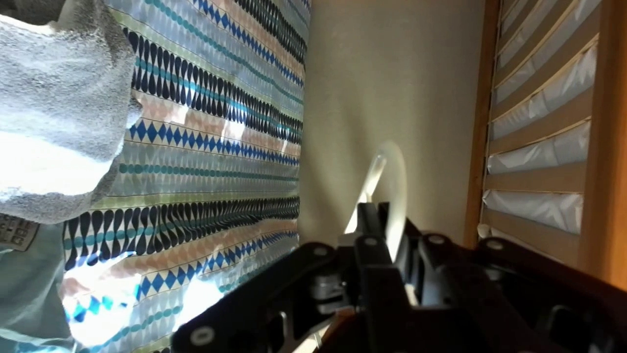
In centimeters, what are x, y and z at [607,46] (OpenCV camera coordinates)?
(32.3, -14.7, 39.8)

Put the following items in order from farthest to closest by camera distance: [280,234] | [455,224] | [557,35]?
[455,224] > [280,234] > [557,35]

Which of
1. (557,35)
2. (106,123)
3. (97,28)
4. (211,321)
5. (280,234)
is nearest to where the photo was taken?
(211,321)

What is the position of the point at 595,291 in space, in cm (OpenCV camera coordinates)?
(7.7, 3.1, 9.9)

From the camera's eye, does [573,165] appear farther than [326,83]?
No

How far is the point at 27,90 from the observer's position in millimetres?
321

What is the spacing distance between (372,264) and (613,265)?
395 millimetres

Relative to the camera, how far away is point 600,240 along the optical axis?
384mm

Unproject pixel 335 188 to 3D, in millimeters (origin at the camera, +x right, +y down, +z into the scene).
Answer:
(89, 41, 1628)

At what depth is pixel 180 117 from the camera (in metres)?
0.751

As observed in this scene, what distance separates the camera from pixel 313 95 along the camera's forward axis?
5.345 feet

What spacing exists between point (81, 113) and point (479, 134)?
127.4 cm

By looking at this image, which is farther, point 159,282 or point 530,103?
point 530,103

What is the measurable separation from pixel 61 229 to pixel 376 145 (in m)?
1.255

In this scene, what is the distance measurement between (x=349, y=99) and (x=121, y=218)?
1173 millimetres

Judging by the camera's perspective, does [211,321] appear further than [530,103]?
No

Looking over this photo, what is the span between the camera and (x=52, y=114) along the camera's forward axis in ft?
1.159

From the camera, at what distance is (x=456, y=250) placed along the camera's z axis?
0.404 ft

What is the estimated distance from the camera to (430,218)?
4.849 feet

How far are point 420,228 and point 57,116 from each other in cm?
135.9

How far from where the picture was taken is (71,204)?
0.458 metres

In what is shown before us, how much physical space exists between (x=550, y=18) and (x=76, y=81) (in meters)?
0.948

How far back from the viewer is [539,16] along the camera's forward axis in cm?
90.5
